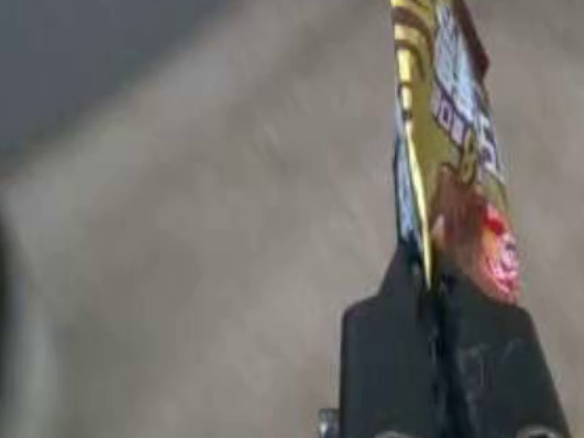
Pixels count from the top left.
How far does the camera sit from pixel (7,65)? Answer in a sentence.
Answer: Judging by eye, pixel (7,65) is 73.1 centimetres from the camera.
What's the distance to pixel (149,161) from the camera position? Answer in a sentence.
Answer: The camera sees pixel (149,161) at a depth of 73.8 centimetres.
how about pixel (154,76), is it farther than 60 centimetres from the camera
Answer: Yes.
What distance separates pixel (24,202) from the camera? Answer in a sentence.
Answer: Pixel (24,202) sits 72.0 centimetres from the camera.
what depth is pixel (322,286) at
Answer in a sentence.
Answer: Pixel (322,286) has a depth from the camera of 60.2 centimetres.
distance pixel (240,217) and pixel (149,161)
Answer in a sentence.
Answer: Pixel (240,217) and pixel (149,161) sit about 12.9 centimetres from each other.
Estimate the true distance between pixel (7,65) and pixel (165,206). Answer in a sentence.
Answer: Measured point to point, pixel (7,65) and pixel (165,206) are 19.9 centimetres apart.
